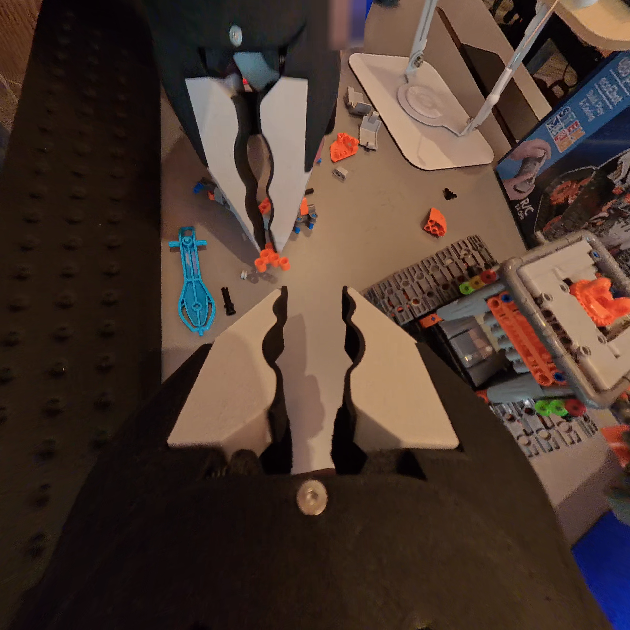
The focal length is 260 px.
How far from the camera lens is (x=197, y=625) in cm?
3.6

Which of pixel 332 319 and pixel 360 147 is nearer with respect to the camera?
pixel 332 319

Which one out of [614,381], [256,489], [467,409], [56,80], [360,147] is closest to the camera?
[256,489]

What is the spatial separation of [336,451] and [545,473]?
19.6 centimetres

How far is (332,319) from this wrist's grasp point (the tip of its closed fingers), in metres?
0.09

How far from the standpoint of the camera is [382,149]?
0.34m

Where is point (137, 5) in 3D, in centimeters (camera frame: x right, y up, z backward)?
(-19.1, 33.3, -28.4)

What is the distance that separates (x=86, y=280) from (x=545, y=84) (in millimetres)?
3053

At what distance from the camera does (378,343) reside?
93 millimetres

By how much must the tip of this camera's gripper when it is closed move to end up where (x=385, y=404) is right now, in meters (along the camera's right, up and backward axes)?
(0.019, -0.039, 0.081)

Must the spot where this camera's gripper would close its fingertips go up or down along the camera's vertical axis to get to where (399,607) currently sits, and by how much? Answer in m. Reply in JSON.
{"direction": "down", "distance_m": 0.057}

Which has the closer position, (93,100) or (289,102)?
(289,102)

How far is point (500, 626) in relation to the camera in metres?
0.04

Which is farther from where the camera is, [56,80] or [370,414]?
[56,80]

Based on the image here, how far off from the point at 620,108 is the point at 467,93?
0.847 feet

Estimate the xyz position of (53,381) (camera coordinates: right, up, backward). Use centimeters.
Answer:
(-15.1, -3.9, -15.3)

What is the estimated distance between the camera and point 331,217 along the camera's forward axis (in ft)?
0.91

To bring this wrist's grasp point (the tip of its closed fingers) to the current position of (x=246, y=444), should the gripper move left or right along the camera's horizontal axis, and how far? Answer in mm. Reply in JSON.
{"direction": "left", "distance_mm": 18}

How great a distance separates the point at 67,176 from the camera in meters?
0.20

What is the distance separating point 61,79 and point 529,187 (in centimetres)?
50.6

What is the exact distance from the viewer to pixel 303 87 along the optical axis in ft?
0.42

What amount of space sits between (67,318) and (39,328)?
1.4 cm

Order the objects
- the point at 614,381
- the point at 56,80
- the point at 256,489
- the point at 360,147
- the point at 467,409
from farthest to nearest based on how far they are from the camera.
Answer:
the point at 360,147 → the point at 56,80 → the point at 614,381 → the point at 467,409 → the point at 256,489

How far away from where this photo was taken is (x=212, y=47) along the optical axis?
0.12 m

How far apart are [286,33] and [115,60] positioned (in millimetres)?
249

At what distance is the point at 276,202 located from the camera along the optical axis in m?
0.17

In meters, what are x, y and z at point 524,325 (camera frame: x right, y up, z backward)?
(0.119, -0.006, -0.151)
